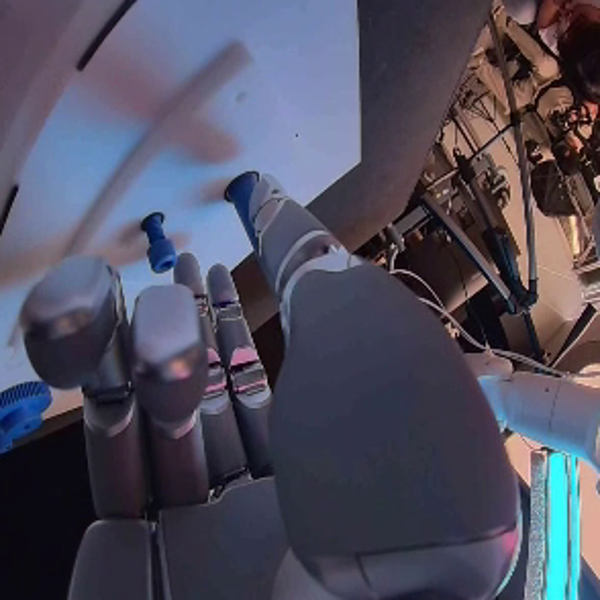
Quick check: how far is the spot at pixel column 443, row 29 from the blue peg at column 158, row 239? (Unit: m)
0.205

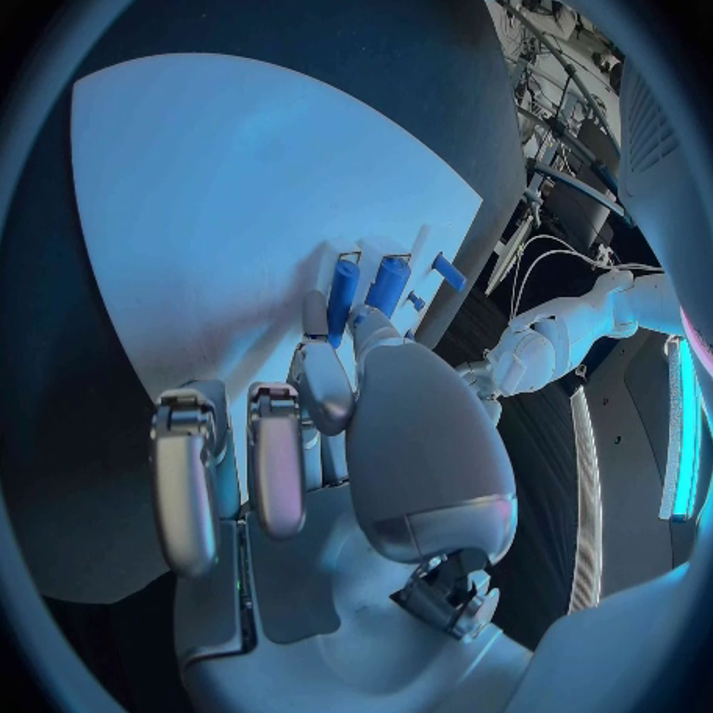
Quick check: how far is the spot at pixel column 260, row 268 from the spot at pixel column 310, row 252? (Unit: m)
0.031

